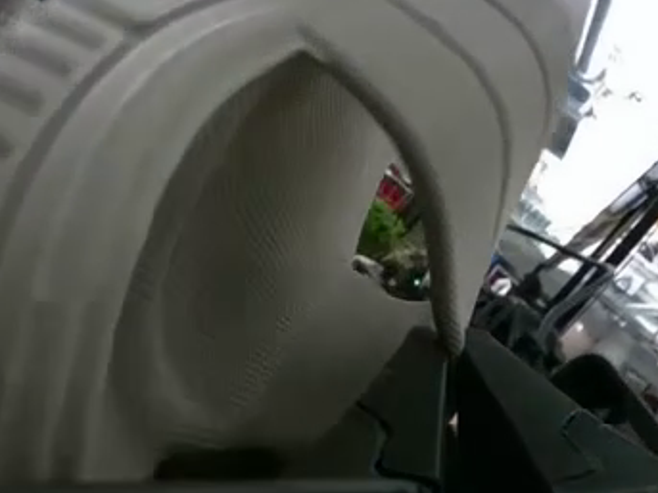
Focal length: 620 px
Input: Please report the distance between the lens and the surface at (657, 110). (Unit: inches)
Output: The surface at (657, 110) sits about 135.8 in away.
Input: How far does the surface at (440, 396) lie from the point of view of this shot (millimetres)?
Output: 76 mm.
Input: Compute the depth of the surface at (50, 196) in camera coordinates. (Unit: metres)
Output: The depth is 0.081 m.
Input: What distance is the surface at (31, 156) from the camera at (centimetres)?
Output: Somewhere near 8.2 cm.
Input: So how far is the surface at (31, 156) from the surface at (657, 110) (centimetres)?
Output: Estimated: 397.7 cm.
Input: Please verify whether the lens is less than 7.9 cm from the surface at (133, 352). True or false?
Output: False
